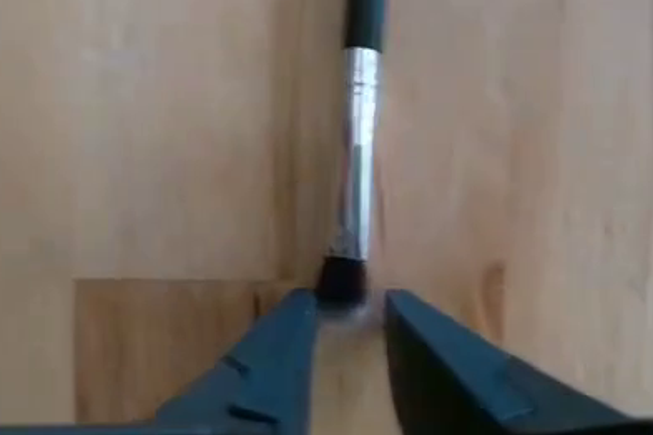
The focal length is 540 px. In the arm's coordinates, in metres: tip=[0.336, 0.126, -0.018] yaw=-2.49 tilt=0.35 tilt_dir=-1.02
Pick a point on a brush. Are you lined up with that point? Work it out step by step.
Brush: pixel (344, 273)
Going straight down, the gripper lands at: (357, 308)
Error right in the picture ≈ -0.004 m
Error up in the picture ≈ 0.008 m
Picture right, in the arm's axes = (cos(yaw), sin(yaw)) = (cos(-2.49), sin(-2.49)) = (-0.795, -0.606)
Picture up, in the arm's axes = (-sin(yaw), cos(yaw)) = (0.606, -0.795)
Move = error right × picture right + error up × picture up = -0.004 × (-0.795, -0.606) + 0.008 × (0.606, -0.795) = (0.008, -0.004) m
New position = tip + move = (0.336, 0.126) + (0.008, -0.004) = (0.344, 0.122) m
Distance to move = √(0.008² + (-0.004)²) = 0.009 m
Lined up (within 0.02 m)? 0.009 < 0.02, so yes
